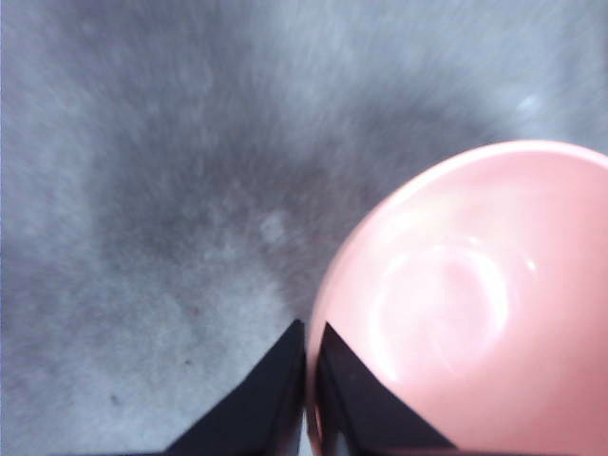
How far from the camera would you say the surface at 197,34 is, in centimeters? It's about 16.8 cm away.
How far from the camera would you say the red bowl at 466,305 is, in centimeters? It's about 16.9 cm away.
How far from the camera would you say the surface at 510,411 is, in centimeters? It's about 15.5 cm away.
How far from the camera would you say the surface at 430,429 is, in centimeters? It's about 7.1 cm away.
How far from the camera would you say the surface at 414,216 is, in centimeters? It's about 15.5 cm away.
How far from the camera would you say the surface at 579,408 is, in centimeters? It's about 14.5 cm away.
